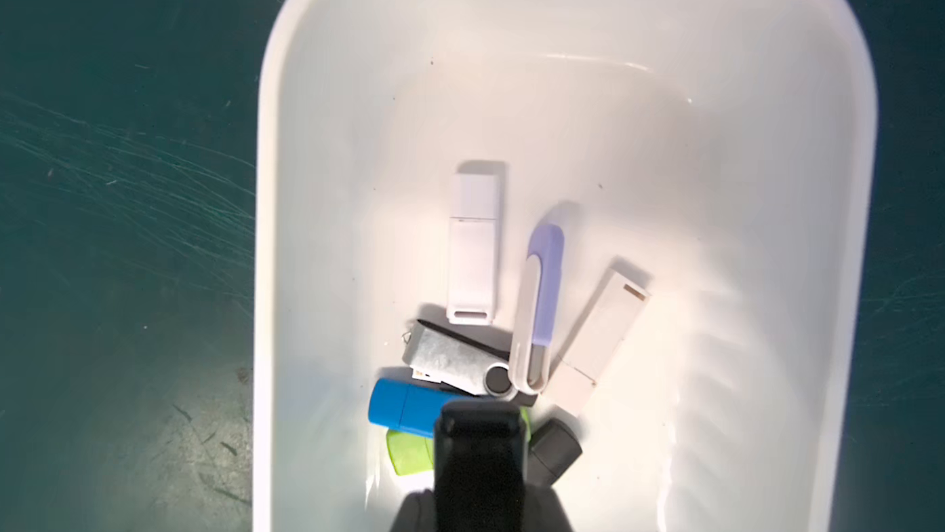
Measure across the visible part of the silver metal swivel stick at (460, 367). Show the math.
Real size ≈ 4.6 cm
Edge pixels: (405, 344), (509, 388)
Size in pixels = √((509 − 405)² + (388 − 344)²) = 113 px
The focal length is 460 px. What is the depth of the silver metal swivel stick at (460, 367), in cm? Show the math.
Depth = focal length × real size / size in pixels = 460 × 4.6 / 113 = 18.7 cm
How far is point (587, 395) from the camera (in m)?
0.196
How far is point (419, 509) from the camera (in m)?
0.085
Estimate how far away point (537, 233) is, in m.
0.188
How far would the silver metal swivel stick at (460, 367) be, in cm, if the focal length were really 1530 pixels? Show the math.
Depth = focal length × real size / size in pixels = 1530 × 4.6 / 113 = 62.3 cm
